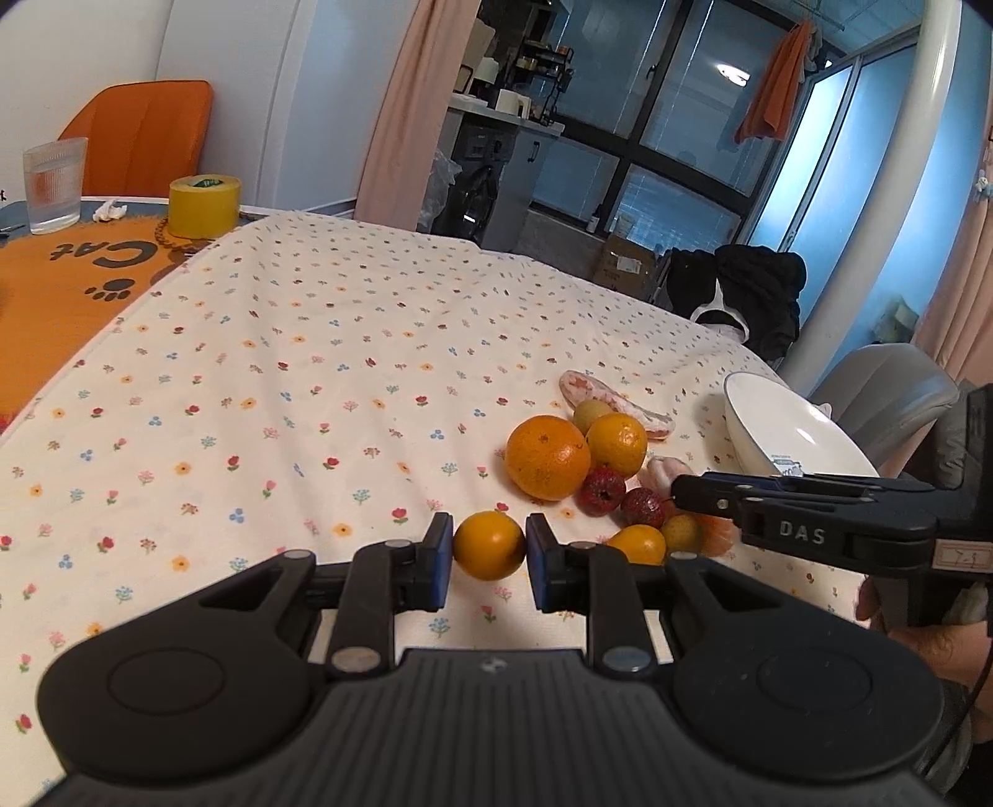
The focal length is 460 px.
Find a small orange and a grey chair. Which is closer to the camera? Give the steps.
Small orange: pixel (488, 545), depth ≈ 13.7 cm
Grey chair: pixel (888, 385), depth ≈ 87.7 cm
Compare the depths: 13.7 < 87.7
Answer: small orange
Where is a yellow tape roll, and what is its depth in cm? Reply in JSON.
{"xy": [203, 205], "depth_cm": 34.4}
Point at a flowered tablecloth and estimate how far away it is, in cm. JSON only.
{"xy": [311, 385], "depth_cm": 24.8}
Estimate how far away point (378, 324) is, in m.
0.317
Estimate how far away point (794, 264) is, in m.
1.133
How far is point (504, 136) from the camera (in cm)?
171.7
